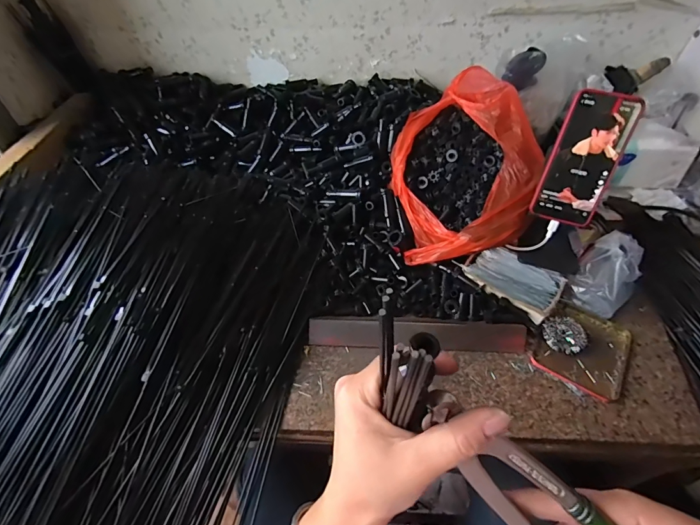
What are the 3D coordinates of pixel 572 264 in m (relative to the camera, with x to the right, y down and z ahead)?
(0.316, 0.003, 0.532)

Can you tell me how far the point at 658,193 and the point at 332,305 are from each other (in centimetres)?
62.9

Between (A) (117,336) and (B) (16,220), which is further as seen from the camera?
(B) (16,220)

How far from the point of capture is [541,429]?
435 mm

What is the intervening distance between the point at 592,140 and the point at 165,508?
65.1 cm

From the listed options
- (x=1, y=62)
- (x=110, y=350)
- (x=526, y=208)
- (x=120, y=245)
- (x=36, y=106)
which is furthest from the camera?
(x=36, y=106)

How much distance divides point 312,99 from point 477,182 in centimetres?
36.2

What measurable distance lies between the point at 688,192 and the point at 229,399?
0.826m

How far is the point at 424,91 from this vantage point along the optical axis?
2.409 ft

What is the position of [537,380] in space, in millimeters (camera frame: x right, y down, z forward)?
(239, 150, 475)

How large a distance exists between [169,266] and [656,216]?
0.800 m

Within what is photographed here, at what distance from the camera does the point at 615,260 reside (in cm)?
50.1

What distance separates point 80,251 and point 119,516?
1.018ft

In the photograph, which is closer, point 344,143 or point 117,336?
point 117,336

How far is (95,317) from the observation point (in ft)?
1.361

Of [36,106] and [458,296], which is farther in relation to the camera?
[36,106]

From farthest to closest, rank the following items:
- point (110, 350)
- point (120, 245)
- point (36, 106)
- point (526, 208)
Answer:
1. point (36, 106)
2. point (526, 208)
3. point (120, 245)
4. point (110, 350)

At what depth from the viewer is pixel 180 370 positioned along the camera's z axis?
424mm

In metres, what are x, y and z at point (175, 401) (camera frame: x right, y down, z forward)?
(-0.197, 0.157, 0.411)

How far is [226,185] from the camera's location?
543 millimetres

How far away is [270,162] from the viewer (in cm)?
70.4

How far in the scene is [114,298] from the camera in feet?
1.404

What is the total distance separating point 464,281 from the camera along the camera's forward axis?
0.538 metres
